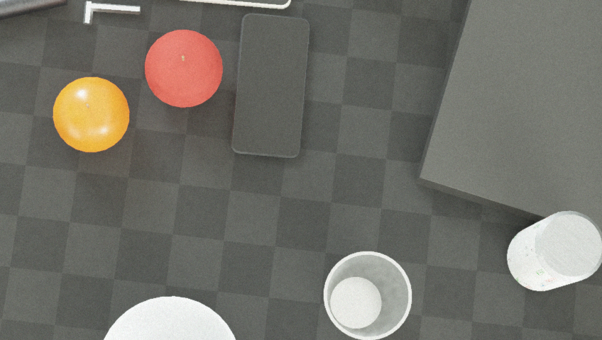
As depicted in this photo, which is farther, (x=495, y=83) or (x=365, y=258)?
(x=495, y=83)

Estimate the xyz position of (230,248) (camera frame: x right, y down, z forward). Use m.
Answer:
(-0.071, 0.079, 1.286)

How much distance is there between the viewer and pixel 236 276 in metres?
1.282

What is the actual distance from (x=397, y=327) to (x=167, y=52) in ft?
1.132

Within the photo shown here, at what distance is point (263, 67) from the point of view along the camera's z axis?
131.2 cm

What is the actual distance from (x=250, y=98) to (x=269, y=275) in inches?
7.10

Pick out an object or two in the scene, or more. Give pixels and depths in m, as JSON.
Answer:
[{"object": "phone", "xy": [270, 86], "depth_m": 1.309}, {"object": "hex key", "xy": [107, 8], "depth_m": 1.311}]

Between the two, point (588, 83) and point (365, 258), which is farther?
point (588, 83)

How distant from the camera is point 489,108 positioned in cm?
129.3

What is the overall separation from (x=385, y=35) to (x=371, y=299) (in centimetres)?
27.6

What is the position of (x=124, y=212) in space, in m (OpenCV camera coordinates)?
(-0.177, 0.043, 1.285)

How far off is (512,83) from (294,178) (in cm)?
24.1

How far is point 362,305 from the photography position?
128.1 centimetres

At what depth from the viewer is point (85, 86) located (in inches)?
48.82

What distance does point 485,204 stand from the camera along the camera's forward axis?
1306 millimetres

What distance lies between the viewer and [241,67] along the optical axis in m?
1.310

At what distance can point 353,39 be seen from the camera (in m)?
1.332
